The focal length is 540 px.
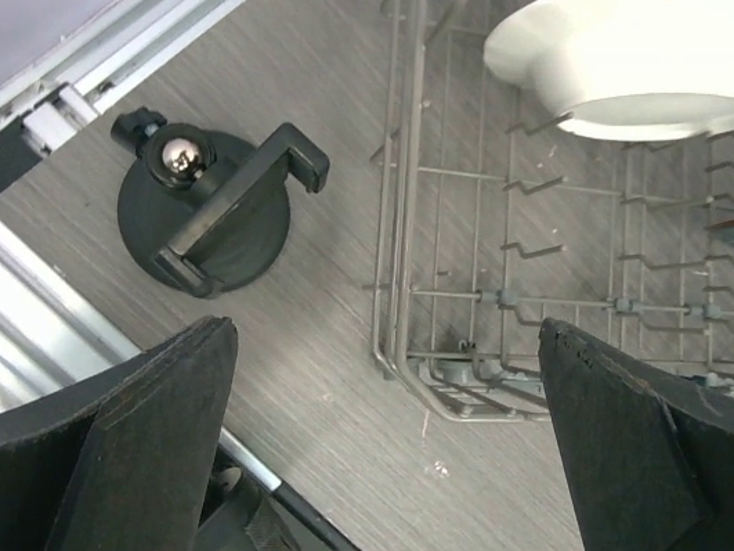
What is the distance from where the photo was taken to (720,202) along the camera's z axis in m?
0.48

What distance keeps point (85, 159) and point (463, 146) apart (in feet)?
0.90

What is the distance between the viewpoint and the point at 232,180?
19.9cm

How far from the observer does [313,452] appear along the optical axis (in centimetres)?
39.5

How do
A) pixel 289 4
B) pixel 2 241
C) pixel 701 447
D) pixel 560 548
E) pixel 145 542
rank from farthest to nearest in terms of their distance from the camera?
1. pixel 560 548
2. pixel 289 4
3. pixel 2 241
4. pixel 145 542
5. pixel 701 447

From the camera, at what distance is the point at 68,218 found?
14.51 inches

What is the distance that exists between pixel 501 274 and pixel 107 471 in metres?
0.37

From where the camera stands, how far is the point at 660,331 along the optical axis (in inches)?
18.09

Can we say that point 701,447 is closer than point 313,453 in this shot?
Yes

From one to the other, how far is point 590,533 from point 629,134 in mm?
322

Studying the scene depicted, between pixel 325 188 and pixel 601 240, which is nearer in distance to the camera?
pixel 325 188

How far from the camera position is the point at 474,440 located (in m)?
0.42

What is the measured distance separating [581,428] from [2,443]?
0.11 m

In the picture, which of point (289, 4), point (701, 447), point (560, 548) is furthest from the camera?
point (560, 548)

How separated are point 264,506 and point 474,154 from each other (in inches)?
11.58

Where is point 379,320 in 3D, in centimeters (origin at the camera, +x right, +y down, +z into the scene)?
(1.0, 3.4, 40.8)

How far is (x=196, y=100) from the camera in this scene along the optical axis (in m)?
0.39

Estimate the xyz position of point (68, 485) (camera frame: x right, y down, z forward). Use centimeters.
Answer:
(-4.4, 3.1, 8.2)

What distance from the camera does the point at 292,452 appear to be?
1.287 feet

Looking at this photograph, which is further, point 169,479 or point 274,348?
point 274,348

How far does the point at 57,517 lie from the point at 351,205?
34.2 centimetres

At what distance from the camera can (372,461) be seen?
404 mm

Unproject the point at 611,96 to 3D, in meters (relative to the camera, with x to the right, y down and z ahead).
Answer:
(0.131, -0.096, 0.281)
